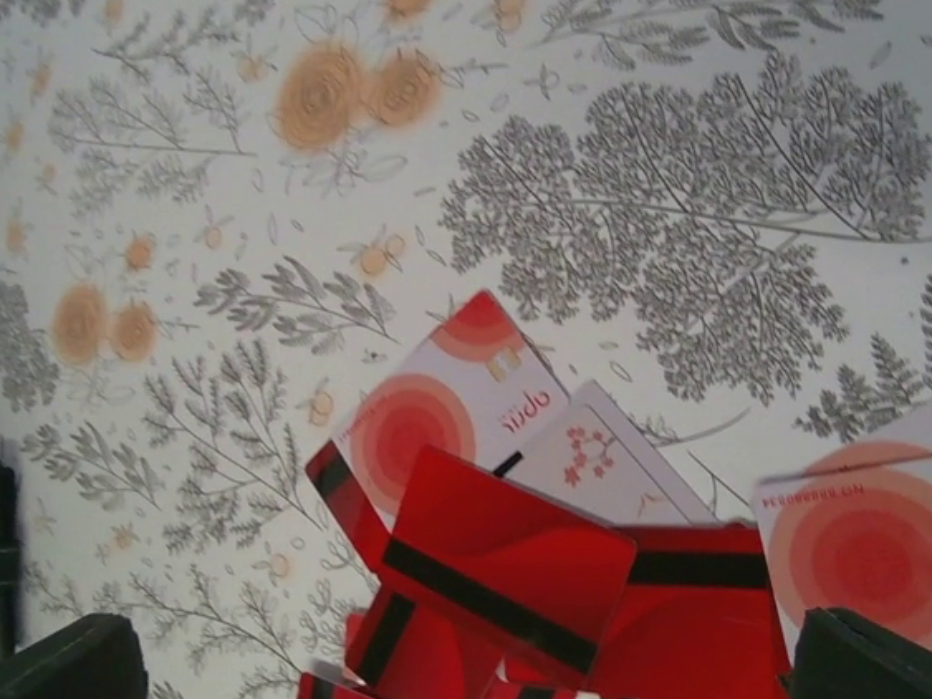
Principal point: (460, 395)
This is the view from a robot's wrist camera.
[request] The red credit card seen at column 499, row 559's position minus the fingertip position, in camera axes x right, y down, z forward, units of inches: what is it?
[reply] [0.5, 0.9, 5.9]
